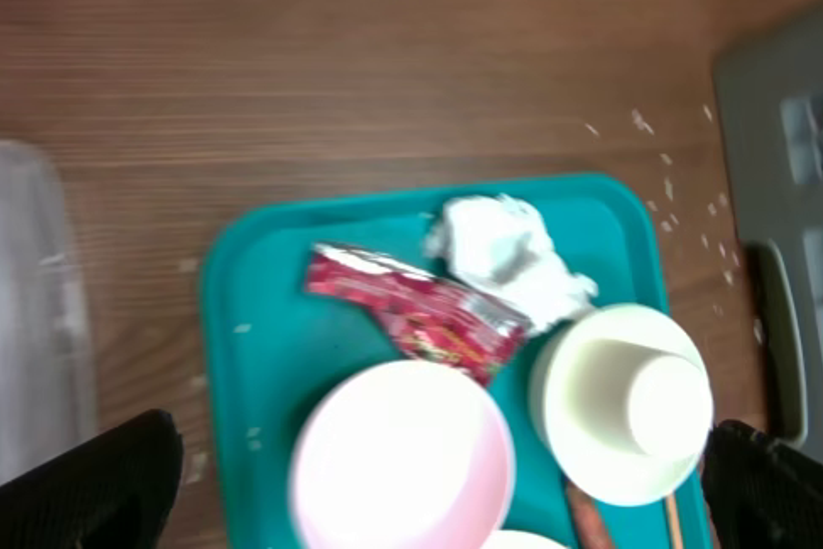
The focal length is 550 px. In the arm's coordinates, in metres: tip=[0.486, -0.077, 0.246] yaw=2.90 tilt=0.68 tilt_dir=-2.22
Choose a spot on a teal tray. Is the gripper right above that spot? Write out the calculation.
Teal tray: pixel (291, 338)
Spot straight below the gripper: (313, 362)
Offset right in the picture ~ -0.014 m
Offset up in the picture ~ 0.014 m
Picture right, in the arm's axes = (cos(yaw), sin(yaw)) = (cos(2.90), sin(2.90)) = (-0.971, 0.239)
Picture up, in the arm's axes = (-sin(yaw), cos(yaw)) = (-0.239, -0.971)
Move = offset right * picture right + offset up * picture up = -0.014 * (-0.971, 0.239) + 0.014 * (-0.239, -0.971) = (0.010, -0.017) m
New position = tip + move = (0.486, -0.077) + (0.010, -0.017) = (0.496, -0.094) m
Distance to move = sqrt(0.010**2 + (-0.017)**2) = 0.01972 m
Lined up (within 0.02 m)? 0.01972 < 0.02, so yes
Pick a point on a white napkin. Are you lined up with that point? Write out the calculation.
White napkin: pixel (489, 237)
Spot straight below the gripper: (313, 362)
Offset right in the picture ~ 0.100 m
Offset up in the picture ~ 0.077 m
Picture right, in the arm's axes = (cos(yaw), sin(yaw)) = (cos(2.90), sin(2.90)) = (-0.971, 0.239)
Picture up, in the arm's axes = (-sin(yaw), cos(yaw)) = (-0.239, -0.971)
Move = offset right * picture right + offset up * picture up = 0.100 * (-0.971, 0.239) + 0.077 * (-0.239, -0.971) = (-0.116, -0.051) m
New position = tip + move = (0.486, -0.077) + (-0.116, -0.051) = (0.370, -0.128) m
Distance to move = sqrt((-0.116)**2 + (-0.051)**2) = 0.127 m
Lined up (within 0.02 m)? 0.127 >= 0.02, so no
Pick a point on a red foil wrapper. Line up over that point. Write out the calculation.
Red foil wrapper: pixel (448, 323)
Spot straight below the gripper: (313, 362)
Offset right in the picture ~ 0.073 m
Offset up in the picture ~ 0.024 m
Picture right, in the arm's axes = (cos(yaw), sin(yaw)) = (cos(2.90), sin(2.90)) = (-0.971, 0.239)
Picture up, in the arm's axes = (-sin(yaw), cos(yaw)) = (-0.239, -0.971)
Move = offset right * picture right + offset up * picture up = 0.073 * (-0.971, 0.239) + 0.024 * (-0.239, -0.971) = (-0.077, -0.006) m
New position = tip + move = (0.486, -0.077) + (-0.077, -0.006) = (0.409, -0.083) m
Distance to move = sqrt((-0.077)**2 + (-0.006)**2) = 0.077 m
Already lined up (within 0.02 m)? 0.077 >= 0.02, so no
